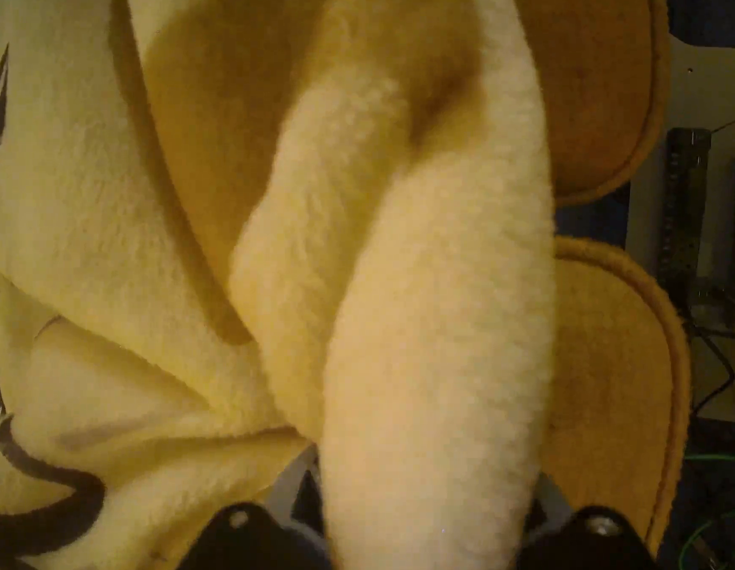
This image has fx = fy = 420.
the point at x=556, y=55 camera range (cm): 12.1
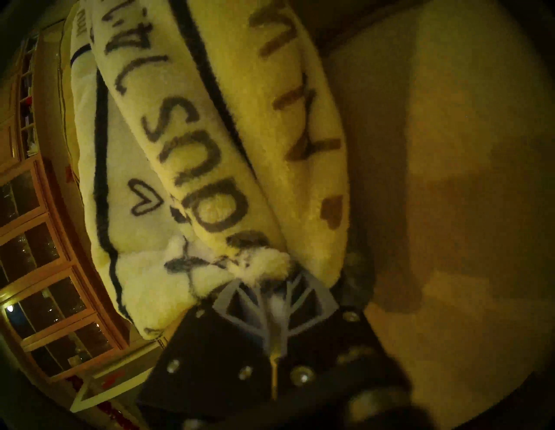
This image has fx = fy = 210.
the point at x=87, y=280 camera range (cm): 139.8
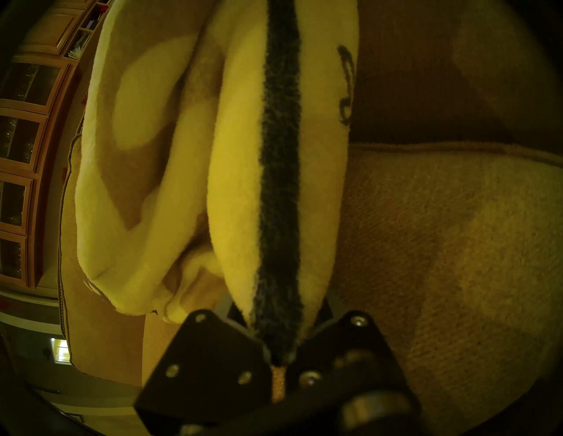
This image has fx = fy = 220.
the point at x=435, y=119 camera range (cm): 10.5
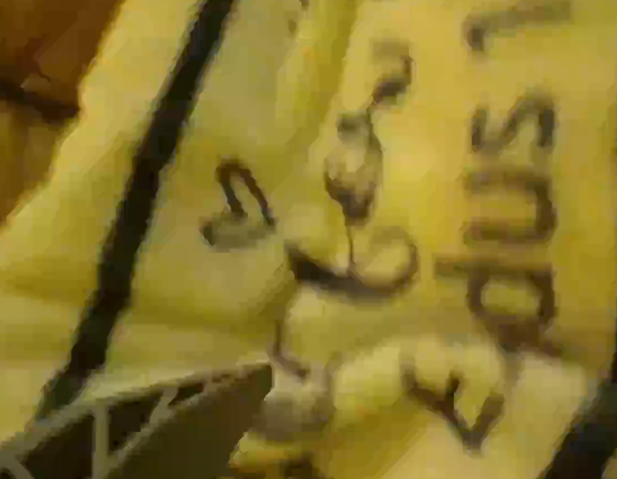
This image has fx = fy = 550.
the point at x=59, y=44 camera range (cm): 52.9
